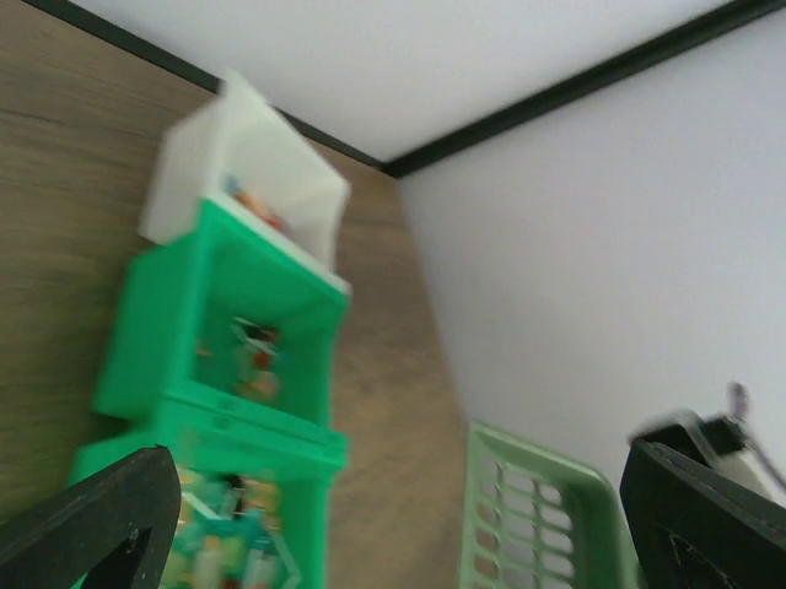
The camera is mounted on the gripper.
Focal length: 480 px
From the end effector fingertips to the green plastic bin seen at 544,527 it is 15.9cm.
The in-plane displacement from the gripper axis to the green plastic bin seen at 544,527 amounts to 6.7cm to the right and 11.7cm down.
